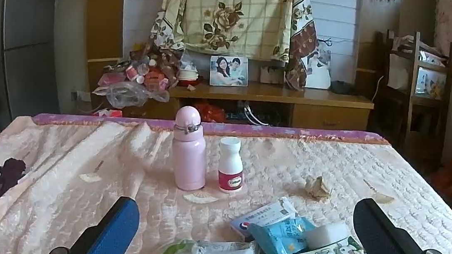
Is the blue packet on the right-hand or left-hand side of the pink bottle in this picture?
[A] left
[B] right
Answer: [B]
Compared with the pink bottle, is the white block at 327,234 on the right or the left in the picture?
[A] left
[B] right
Answer: [B]
Vertically in the frame, which direction is the pink bottle from the blue packet: down or up?
[A] down
[B] up
Answer: [B]
Imagine sliding the pink bottle at 189,150 to where the paper wad at 318,187 is: how far left/right, up/down and forward/back does it go, by the camera's axes?
[A] left 0.253 m, down 0.076 m, forward 0.010 m
[B] right 0.253 m, down 0.076 m, forward 0.010 m
[C] right 0.253 m, up 0.076 m, forward 0.010 m
[D] left 0.253 m, up 0.076 m, forward 0.010 m
Answer: [B]
On screen, relative to the white block at 327,234, is the paper wad up or down?
[A] down
[B] up
Answer: [B]
versus the pink bottle, is the white block at 327,234 farther or closer in camera depth?
[A] closer
[B] farther
Answer: [A]
